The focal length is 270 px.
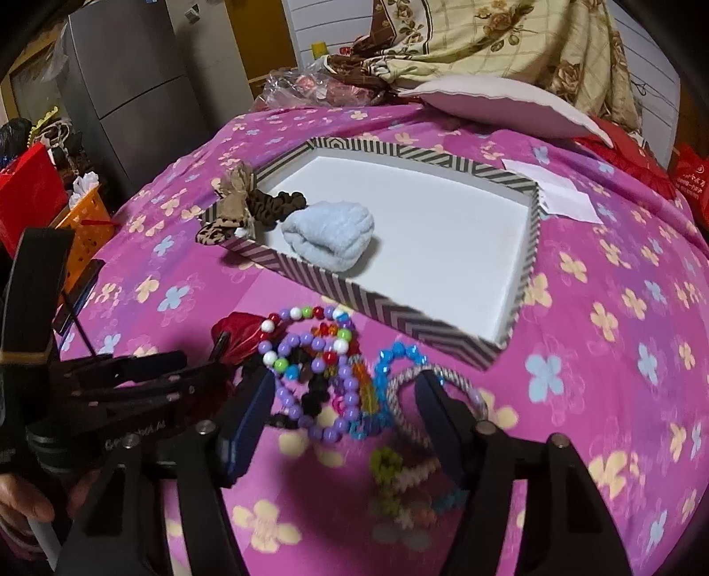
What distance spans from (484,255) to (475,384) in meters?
0.12

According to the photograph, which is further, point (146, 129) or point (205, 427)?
point (146, 129)

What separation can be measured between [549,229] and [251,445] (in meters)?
0.33

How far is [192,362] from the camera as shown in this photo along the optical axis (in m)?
0.20

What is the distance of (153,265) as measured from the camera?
11.96 inches

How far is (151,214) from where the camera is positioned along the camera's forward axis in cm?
38.2

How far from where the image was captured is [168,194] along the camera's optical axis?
0.46 m

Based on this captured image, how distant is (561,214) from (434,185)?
168mm

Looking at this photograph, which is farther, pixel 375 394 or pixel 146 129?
pixel 146 129

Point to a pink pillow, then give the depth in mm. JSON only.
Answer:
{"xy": [500, 103], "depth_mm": 318}

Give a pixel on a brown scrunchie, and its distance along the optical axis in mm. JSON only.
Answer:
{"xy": [276, 203], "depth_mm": 280}

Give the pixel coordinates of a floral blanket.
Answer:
(487, 40)

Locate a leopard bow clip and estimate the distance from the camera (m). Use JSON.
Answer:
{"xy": [231, 208], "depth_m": 0.234}

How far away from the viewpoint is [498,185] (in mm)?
259

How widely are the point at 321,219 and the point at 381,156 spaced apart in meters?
0.18

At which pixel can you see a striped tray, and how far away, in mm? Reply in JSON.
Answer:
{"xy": [381, 305], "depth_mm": 175}

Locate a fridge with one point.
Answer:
[133, 79]

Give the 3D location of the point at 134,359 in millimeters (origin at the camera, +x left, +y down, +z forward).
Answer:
(152, 41, 153)

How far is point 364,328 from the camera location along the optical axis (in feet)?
0.65

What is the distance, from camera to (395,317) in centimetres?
17.6

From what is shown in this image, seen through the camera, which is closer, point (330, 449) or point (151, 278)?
point (330, 449)

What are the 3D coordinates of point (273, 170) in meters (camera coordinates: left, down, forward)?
(0.096, -0.185, 0.339)

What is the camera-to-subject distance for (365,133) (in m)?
0.45
